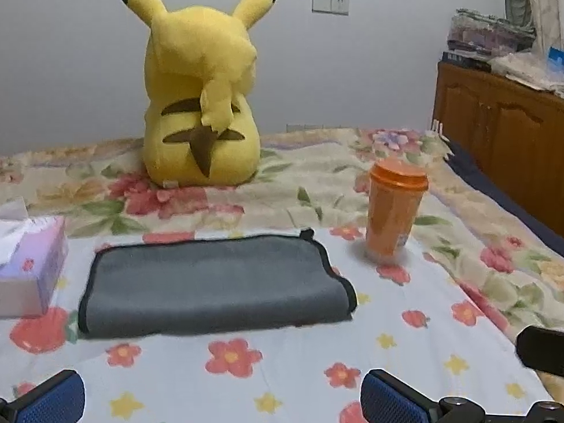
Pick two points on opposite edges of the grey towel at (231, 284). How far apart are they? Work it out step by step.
Real size ≈ 30.5 cm
Opposite edges: (81, 297), (340, 275)
Size in pixels = √((340 − 81)² + (297 − 275)²) = 260 px
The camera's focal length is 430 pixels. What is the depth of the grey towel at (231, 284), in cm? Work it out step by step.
Distance = focal length × real size ÷ size in pixels = 430 × 30.5 ÷ 260 = 50.4 cm
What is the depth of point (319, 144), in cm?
105.1
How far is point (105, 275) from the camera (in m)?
0.51
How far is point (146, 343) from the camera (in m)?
0.43
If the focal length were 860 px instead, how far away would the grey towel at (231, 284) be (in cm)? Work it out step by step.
Distance = focal length × real size ÷ size in pixels = 860 × 30.5 ÷ 260 = 100.9 cm
